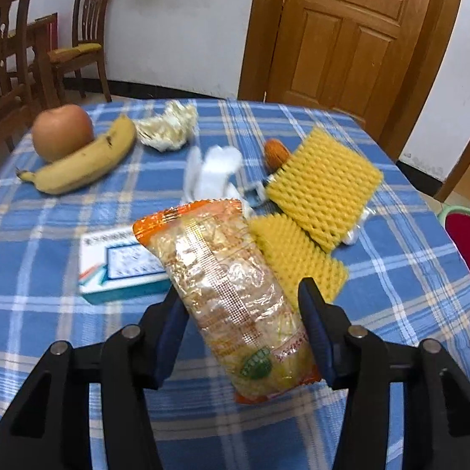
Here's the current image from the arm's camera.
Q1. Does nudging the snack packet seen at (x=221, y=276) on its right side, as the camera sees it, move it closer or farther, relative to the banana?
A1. closer

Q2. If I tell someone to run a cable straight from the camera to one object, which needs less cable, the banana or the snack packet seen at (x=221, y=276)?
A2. the snack packet

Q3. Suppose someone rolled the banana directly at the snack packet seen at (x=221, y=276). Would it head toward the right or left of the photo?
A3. right

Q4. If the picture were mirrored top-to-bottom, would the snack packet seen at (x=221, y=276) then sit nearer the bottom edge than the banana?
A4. no

